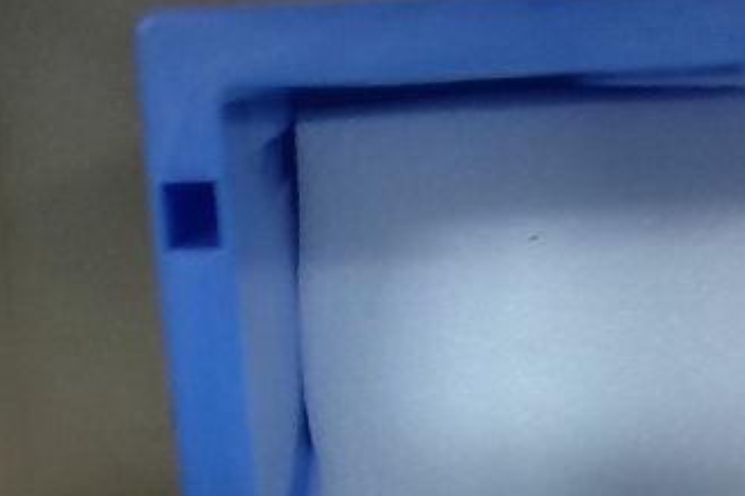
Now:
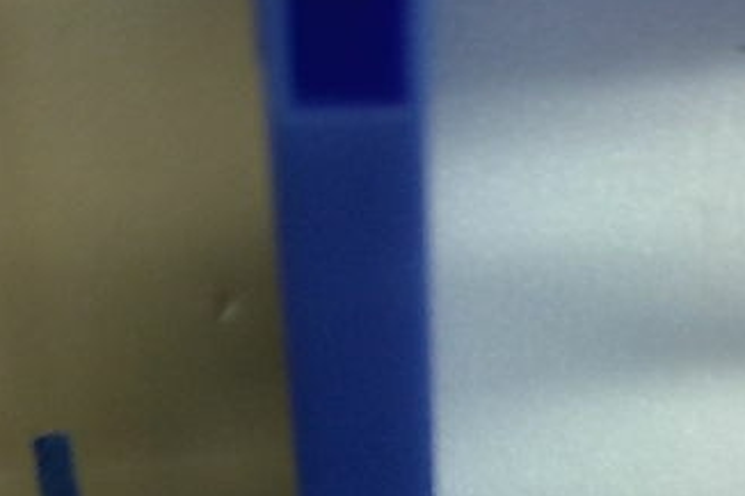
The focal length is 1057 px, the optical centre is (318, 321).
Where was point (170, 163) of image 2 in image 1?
[151, 296]
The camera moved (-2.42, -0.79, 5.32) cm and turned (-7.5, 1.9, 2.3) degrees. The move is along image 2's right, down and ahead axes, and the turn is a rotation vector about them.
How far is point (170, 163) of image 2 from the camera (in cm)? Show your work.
Match in image 1: (151, 296)
Lens distortion: small
Without the rotation = (151, 296) rotated by (7.5, -1.9, -2.3) degrees = (109, 163)
Disparity in x = 109 - 170 = -61 px
Pixels from centre = 109 - 318 = -209 px
Depth = (focal length * move right - pixels from centre * move ahead) / disparity = (1057 * (-2.42) - (-209) * 5.32) / (-61) = (-2557.94 - (-1111.88)) / (-61) = -1446.06 / (-61) = 23.7 cm
